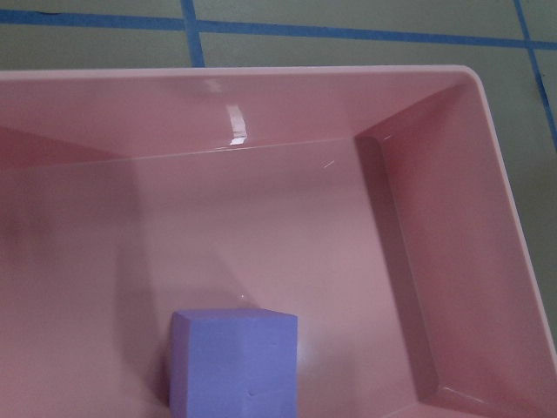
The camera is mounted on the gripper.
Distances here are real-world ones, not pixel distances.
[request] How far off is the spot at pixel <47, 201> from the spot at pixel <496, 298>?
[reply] 0.300 m.
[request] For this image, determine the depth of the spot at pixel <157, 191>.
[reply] 0.273 m.
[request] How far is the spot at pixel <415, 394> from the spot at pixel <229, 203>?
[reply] 0.213 m.
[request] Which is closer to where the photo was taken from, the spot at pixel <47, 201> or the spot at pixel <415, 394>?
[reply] The spot at pixel <47, 201>.
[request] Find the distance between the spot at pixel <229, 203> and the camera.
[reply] 0.292 m.
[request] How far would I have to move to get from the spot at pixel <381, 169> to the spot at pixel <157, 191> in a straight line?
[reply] 0.189 m.
